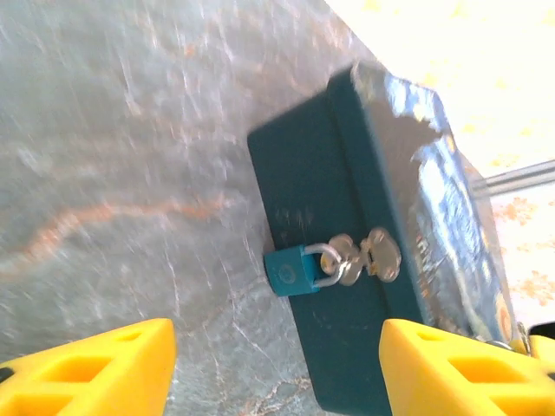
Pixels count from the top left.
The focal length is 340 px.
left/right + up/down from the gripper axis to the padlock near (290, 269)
0.7 cm right and 3.0 cm down
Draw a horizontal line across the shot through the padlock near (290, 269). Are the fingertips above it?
no
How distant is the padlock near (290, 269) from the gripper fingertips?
7.9 cm
